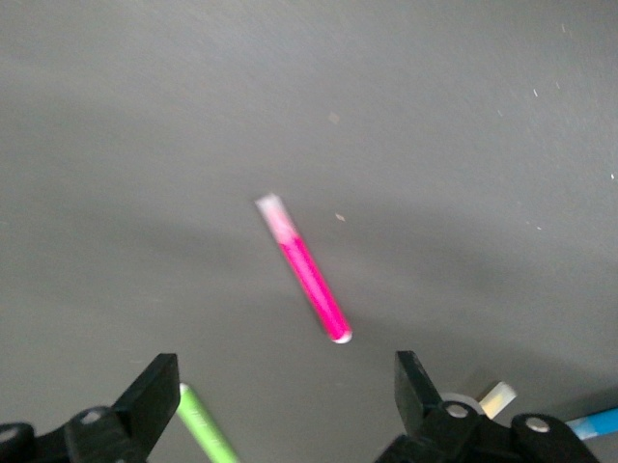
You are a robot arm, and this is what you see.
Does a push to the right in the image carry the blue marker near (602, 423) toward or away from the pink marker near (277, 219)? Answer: away from
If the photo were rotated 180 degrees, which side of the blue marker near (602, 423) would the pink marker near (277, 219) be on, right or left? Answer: right
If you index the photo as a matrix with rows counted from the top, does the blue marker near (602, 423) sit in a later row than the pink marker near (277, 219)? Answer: yes
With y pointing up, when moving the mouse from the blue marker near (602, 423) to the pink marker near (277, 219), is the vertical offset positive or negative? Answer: positive
